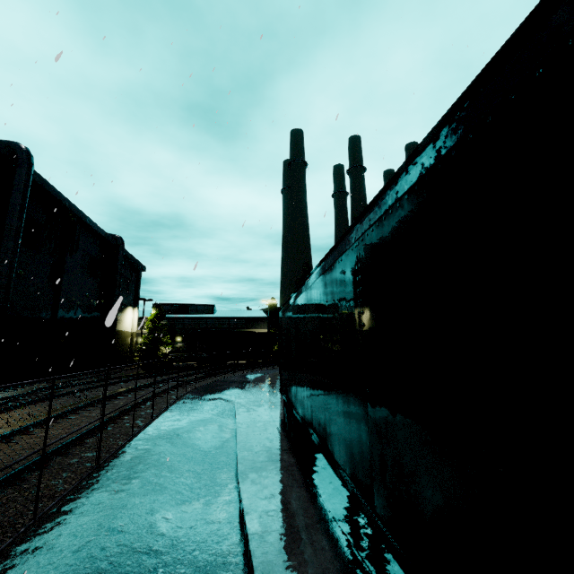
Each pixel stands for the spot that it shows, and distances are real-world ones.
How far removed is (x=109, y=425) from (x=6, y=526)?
5873 millimetres

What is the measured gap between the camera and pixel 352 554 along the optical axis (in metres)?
3.42

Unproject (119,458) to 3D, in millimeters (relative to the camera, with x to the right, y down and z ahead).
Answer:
(-4011, 4119, 6883)

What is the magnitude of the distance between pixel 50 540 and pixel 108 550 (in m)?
0.90

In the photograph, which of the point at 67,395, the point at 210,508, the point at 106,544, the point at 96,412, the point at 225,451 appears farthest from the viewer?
the point at 67,395

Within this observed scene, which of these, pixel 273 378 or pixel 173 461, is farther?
pixel 273 378

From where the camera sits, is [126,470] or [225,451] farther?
[225,451]

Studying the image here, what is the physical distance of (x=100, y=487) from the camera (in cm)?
548

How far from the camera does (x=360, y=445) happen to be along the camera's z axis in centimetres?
283

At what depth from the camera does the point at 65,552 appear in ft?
12.3

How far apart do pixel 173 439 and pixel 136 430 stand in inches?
60.3

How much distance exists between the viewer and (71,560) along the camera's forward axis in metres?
3.59

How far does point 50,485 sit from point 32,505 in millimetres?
677

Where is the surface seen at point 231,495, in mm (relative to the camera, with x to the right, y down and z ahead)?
(-1102, 4166, 5734)

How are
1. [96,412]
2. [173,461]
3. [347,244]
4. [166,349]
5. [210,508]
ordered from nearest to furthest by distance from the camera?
[347,244]
[210,508]
[173,461]
[96,412]
[166,349]

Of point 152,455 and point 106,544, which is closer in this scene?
point 106,544

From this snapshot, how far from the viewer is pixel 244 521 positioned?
14.0ft

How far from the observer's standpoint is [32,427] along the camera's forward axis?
28.8 ft

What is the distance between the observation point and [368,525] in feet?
13.0

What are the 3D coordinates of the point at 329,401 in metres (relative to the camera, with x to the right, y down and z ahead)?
(0.58, 1.56, 3.92)

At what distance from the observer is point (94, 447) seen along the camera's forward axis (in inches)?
285

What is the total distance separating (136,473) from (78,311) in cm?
2994

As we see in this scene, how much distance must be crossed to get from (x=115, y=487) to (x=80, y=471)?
1.16 metres
